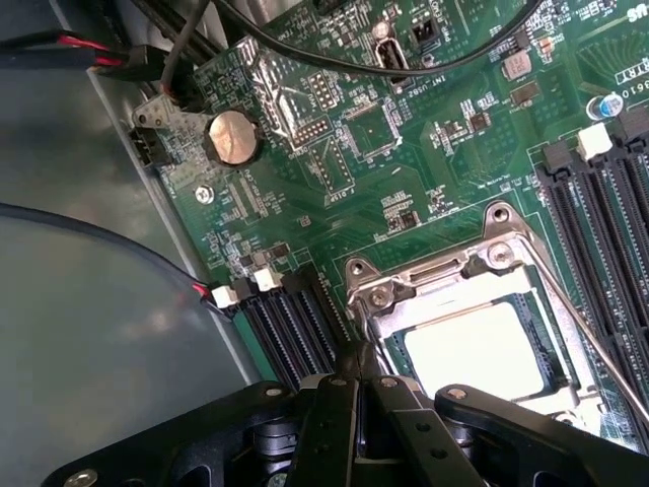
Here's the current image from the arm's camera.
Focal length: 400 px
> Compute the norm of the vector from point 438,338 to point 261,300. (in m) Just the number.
0.070
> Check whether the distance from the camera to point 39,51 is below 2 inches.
No.
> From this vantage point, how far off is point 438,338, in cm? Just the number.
15.1
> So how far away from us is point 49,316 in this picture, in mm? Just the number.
110
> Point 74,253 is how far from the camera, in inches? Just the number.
4.9
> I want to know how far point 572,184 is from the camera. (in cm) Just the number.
13.0
